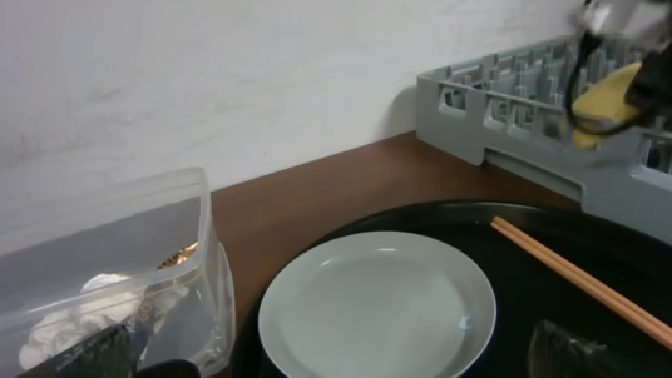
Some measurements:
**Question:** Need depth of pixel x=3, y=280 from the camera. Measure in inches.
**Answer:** approximately 16.3 in

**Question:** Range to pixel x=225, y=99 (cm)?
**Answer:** approximately 58.7 cm

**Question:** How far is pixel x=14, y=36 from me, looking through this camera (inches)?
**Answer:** approximately 18.5 in

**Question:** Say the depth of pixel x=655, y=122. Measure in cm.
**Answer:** approximately 35.8 cm

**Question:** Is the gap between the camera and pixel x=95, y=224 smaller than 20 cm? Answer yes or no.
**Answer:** no

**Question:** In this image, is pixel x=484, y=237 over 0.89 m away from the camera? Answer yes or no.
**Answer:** no

